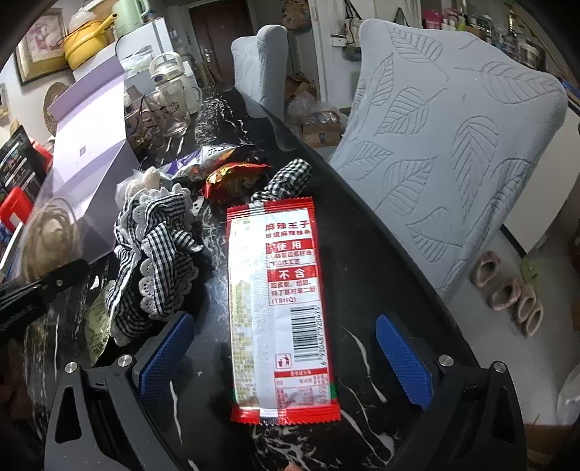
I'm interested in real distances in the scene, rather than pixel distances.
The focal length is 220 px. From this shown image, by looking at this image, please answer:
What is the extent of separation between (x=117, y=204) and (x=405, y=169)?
0.450m

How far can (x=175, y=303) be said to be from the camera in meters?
0.135

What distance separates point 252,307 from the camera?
0.118m

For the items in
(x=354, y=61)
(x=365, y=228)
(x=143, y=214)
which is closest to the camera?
(x=143, y=214)

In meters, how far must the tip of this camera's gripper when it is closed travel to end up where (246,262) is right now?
0.036

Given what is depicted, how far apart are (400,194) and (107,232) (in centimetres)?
45.4

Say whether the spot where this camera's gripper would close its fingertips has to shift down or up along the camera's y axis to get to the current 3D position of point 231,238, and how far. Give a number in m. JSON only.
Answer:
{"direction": "up", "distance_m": 0.042}

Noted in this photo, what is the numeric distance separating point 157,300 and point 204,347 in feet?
0.139

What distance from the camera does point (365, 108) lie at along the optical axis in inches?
15.55

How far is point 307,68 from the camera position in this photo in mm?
1718

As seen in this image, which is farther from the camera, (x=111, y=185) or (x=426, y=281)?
(x=111, y=185)

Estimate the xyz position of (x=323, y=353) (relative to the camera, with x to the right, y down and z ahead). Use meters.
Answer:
(0.019, 0.055, 0.104)

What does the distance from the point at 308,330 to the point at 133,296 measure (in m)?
0.111

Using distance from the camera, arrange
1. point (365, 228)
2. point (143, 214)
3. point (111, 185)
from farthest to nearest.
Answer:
point (111, 185) → point (365, 228) → point (143, 214)

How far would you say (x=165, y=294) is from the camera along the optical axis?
0.120 meters

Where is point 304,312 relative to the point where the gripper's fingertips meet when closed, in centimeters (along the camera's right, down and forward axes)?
(0.9, -0.2, -1.5)

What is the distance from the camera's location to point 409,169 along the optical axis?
1.110 feet

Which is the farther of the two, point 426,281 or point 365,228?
point 365,228

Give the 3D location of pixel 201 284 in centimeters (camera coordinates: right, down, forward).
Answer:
(-6.3, 2.8, 15.7)

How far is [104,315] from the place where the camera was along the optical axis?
0.433 feet

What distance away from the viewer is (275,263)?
12.7 cm

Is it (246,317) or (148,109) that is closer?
(246,317)

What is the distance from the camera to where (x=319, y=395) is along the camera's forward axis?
0.315ft

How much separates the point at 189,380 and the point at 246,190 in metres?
0.169

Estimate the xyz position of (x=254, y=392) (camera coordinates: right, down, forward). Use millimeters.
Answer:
(-17, 77, 99)

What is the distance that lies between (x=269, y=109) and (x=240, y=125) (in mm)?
227

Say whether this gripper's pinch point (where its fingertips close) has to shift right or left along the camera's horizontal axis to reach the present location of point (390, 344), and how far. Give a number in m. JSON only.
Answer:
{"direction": "right", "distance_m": 0.049}
